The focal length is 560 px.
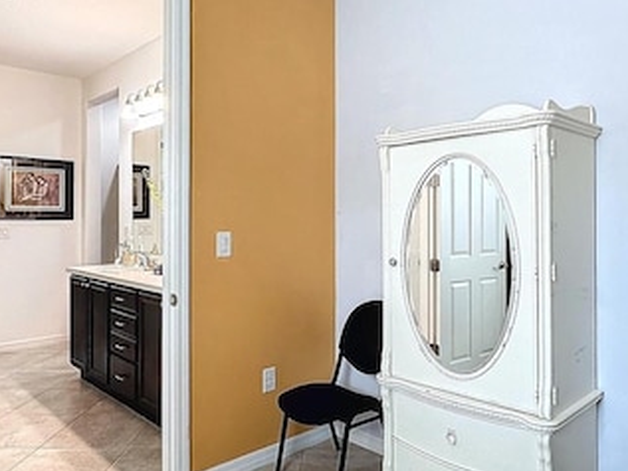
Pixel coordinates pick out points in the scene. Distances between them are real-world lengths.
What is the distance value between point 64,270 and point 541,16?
4.85 meters

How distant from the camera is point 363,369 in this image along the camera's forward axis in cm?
271

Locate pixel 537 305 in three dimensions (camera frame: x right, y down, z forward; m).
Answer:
(0.73, 0.23, 1.80)

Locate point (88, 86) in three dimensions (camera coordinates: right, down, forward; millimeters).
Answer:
(-2198, -1471, 5480)

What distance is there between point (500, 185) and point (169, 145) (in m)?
1.40

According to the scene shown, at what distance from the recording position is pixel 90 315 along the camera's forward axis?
12.9ft

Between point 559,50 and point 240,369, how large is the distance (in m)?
1.96

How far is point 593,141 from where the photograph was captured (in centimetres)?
202

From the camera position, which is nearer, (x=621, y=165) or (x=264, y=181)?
(x=621, y=165)

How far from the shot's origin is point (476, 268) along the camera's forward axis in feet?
6.62

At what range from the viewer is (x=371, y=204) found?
2.92 meters

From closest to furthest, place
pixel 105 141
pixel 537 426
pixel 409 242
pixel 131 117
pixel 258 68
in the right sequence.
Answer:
pixel 537 426 < pixel 409 242 < pixel 258 68 < pixel 131 117 < pixel 105 141

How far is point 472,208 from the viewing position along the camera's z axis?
6.53 ft

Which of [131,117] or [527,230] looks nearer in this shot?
[527,230]

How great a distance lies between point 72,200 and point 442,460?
4662mm

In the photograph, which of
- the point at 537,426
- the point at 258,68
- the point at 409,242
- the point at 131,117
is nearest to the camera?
the point at 537,426

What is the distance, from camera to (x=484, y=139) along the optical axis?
190 centimetres

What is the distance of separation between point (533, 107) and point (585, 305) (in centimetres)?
81

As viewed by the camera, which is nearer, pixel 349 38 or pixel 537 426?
pixel 537 426

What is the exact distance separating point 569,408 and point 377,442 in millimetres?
1270

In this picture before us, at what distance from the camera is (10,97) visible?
5.15 m

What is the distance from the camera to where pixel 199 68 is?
2472mm

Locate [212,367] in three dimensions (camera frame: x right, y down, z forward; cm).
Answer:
(-45, 59, 256)
